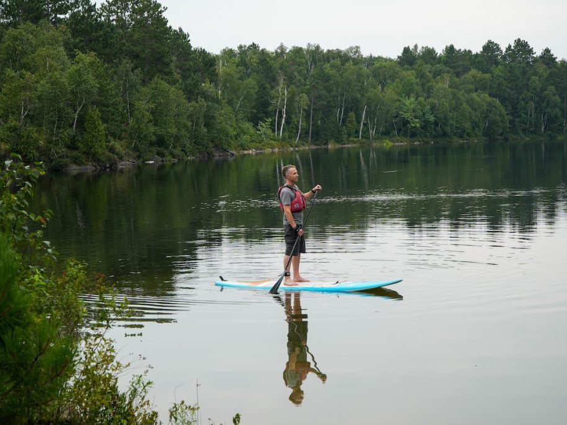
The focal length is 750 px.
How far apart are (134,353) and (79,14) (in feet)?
234

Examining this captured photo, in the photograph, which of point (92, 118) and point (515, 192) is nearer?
point (515, 192)

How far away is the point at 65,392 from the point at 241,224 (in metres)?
20.5

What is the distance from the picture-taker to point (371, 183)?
1710 inches

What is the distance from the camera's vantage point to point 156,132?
7438 cm

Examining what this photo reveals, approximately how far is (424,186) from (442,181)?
381 cm

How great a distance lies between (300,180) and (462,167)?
16.0 meters

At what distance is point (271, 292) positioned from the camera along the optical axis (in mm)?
14095

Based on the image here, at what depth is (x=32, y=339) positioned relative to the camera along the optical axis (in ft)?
16.1

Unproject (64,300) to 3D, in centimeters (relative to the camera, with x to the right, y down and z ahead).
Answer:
(-228, 92, 781)

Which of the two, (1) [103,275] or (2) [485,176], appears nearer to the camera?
(1) [103,275]

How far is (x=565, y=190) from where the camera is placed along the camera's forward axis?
36.6 metres

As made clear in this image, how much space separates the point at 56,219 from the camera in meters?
27.9

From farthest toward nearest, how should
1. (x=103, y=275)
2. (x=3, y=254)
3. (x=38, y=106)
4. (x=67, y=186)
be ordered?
(x=38, y=106), (x=67, y=186), (x=103, y=275), (x=3, y=254)

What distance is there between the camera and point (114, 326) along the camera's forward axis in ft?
37.5

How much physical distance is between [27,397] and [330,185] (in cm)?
3883

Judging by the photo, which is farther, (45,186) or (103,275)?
(45,186)

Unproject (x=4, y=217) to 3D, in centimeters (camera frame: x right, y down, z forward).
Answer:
(-288, 5, 773)

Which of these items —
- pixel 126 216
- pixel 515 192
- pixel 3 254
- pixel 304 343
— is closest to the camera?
pixel 3 254

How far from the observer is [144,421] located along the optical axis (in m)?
6.72

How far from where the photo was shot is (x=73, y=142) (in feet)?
205

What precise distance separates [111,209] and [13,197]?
78.3ft

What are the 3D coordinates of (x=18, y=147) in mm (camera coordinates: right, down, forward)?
(-19630, -4803, 55701)
